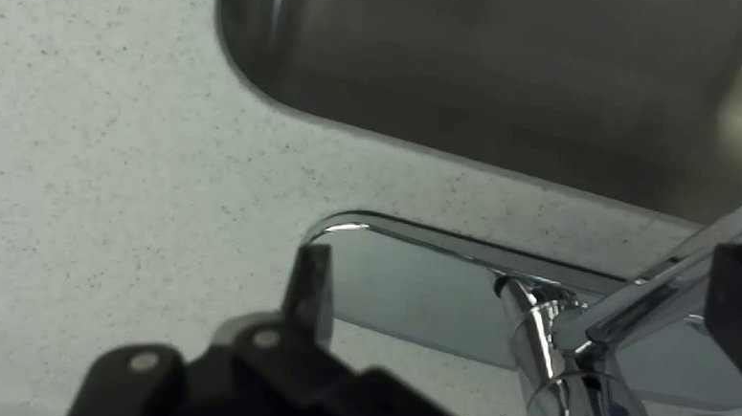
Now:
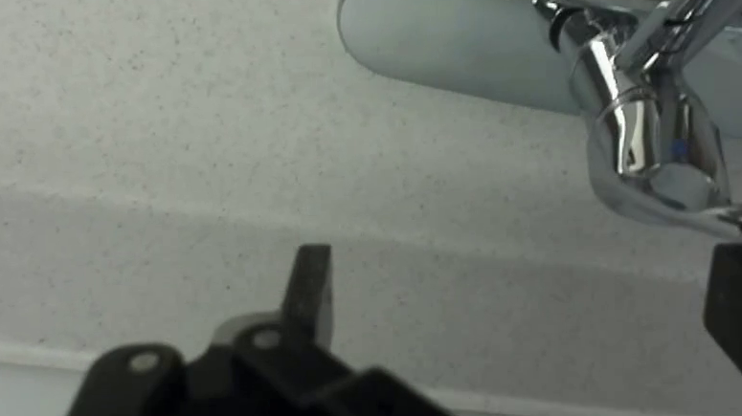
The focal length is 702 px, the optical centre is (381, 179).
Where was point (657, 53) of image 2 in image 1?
[590, 340]
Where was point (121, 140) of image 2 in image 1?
[65, 350]
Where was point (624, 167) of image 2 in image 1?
out of view
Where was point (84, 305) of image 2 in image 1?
out of view
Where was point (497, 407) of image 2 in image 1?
out of view
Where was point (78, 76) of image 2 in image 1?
[33, 289]
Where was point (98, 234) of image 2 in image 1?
out of view
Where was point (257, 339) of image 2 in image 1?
on the gripper
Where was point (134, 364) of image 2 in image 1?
on the gripper
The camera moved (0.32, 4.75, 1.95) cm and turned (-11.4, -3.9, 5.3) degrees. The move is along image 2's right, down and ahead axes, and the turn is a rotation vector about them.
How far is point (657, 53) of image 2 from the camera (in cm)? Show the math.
Same point in image 1: (590, 340)
Lens distortion: small
Corrected for the turn = (590, 340) rotated by (11.4, 3.9, -5.3) degrees = (645, 178)
Disparity in y = 178 - 53 = 125 px
Pixels from centre = 178 - 179 = -1 px
Depth = (focal length · move down - pixels from centre · move ahead) / disparity = (702 · 4.75 - (-1) · 1.95) / 125 = (3334.5 - (-1.95)) / 125 = 3336.45 / 125 = 26.7 cm
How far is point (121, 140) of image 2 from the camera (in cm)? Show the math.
Same point in image 1: (65, 350)
Lens distortion: small
Corrected for the turn = (65, 350) rotated by (11.4, 3.9, -5.3) degrees = (139, 229)
Disparity in y = 229 - 140 = 89 px
Pixels from centre = 229 - 179 = 50 px
Depth = (focal length · move down - pixels from centre · move ahead) / disparity = (702 · 4.75 - 50 · 1.95) / 89 = (3334.5 - 97.5) / 89 = 3237 / 89 = 36.4 cm
